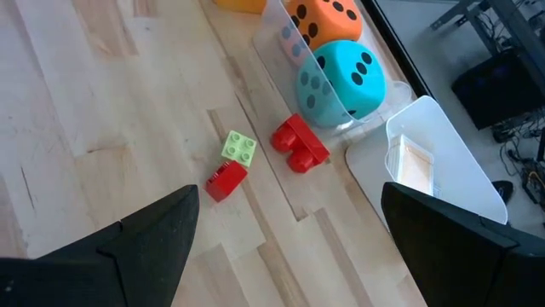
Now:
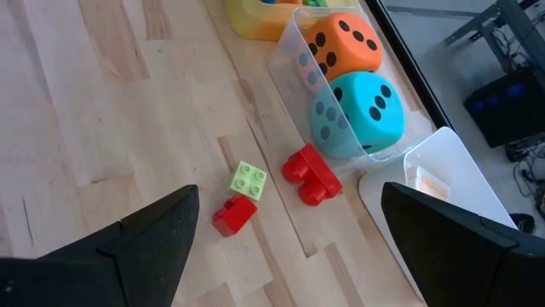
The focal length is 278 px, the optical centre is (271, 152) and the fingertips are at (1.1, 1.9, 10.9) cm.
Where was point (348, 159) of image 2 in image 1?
[334, 126]
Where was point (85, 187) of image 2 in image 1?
[81, 156]
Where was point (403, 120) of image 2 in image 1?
[384, 84]
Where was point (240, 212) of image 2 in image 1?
[232, 177]
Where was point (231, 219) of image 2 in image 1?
[223, 184]
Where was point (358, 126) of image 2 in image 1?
[342, 91]
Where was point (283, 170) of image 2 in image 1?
[272, 140]
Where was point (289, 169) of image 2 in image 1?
[278, 139]
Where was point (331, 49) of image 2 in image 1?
[312, 20]
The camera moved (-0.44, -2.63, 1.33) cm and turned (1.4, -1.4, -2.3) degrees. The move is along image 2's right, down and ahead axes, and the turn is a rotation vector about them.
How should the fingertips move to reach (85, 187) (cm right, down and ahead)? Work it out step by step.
Match in image 1: (81, 156)
Lens distortion: small
Corrected for the turn = (81, 156) rotated by (-1.4, 1.4, 2.3) degrees = (91, 155)
Disparity in y = 155 − 187 = -32 px
Pixels from centre = 155 − 152 = 3 px
Depth = (focal length × move down − pixels from centre × move ahead) / disparity = (278 × (-2.63) − 3 × 1.33) / (-32) = (-731.14 − 3.99) / (-32) = -735.13 / (-32) = 23.0 cm
Right of the camera ≈ -15.6 cm
Down from the camera ≈ 2.9 cm
Offset = (right, down, depth) − fingertips = (-15.6, 2.9, 23.0) − (1.1, 1.9, 10.9) = (-16.7, 1.0, 12.1) cm
Between the fingers? no
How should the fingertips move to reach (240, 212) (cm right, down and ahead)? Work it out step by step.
Match in image 1: (232, 177)
Lens distortion: small
Corrected for the turn = (232, 177) rotated by (-1.4, 1.4, 2.3) degrees = (238, 182)
Disparity in y = 182 − 212 = -30 px
Pixels from centre = 182 − 152 = 30 px
Depth = (focal length × move down − pixels from centre × move ahead) / disparity = (278 × (-2.63) − 30 × 1.33) / (-30) = (-731.14 − 39.9) / (-30) = -771.04 / (-30) = 25.7 cm
Right of the camera = (x − centre x) × depth / focal length = (240 − 271) × 25.7 / 278 = -2.9 cm
Down from the camera = (y − centre y) × depth / focal length = (212 − 152) × 25.7 / 278 = 5.5 cm
Offset = (right, down, depth) − fingertips = (-2.9, 5.5, 25.7) − (1.1, 1.9, 10.9) = (-4.0, 3.6, 14.8) cm
Between the fingers? no
